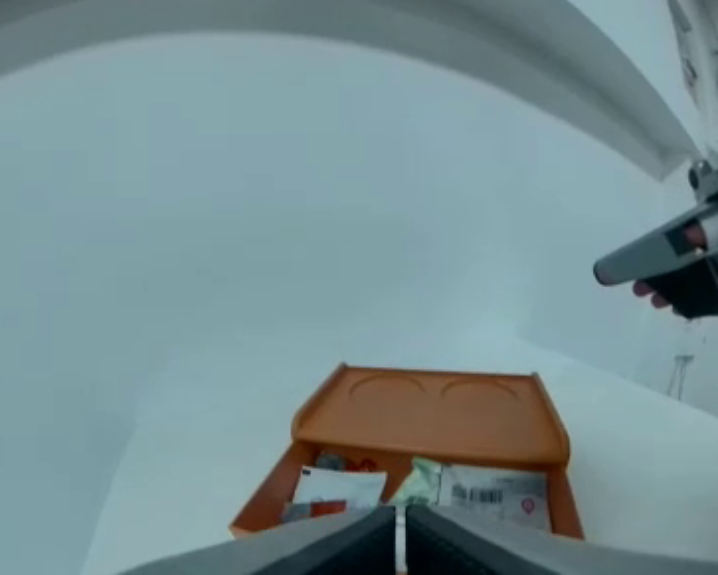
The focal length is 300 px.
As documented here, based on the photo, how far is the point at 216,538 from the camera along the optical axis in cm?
20.7

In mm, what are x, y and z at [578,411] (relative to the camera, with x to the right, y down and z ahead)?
(323, 169, 340)

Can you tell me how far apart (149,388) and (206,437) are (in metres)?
0.124

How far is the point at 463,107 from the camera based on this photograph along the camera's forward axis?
1.728 ft

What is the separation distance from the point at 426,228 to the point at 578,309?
589 millimetres

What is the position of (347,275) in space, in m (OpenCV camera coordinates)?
(-0.019, -0.020, 0.495)

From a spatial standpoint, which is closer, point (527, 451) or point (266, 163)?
point (527, 451)

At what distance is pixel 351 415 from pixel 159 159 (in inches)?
16.23

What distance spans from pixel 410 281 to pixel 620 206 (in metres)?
0.820

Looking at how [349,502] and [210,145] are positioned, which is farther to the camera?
[210,145]

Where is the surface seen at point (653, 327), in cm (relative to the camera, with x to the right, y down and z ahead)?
(136.1, 9.6, 100.5)

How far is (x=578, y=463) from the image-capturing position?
0.809 ft

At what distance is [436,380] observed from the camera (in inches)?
12.50

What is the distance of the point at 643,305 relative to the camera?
37.37 inches

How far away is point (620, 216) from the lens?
77.8 cm

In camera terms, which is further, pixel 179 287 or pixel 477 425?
pixel 179 287

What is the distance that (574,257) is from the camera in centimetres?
70.8

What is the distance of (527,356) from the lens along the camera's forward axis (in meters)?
0.550

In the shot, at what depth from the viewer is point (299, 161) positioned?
0.444 m

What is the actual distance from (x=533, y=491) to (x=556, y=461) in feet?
0.119

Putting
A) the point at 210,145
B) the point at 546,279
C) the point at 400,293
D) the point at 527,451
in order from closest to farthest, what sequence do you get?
the point at 527,451 < the point at 210,145 < the point at 400,293 < the point at 546,279

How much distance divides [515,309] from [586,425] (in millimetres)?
373

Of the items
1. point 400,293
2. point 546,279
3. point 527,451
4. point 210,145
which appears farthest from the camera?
point 546,279
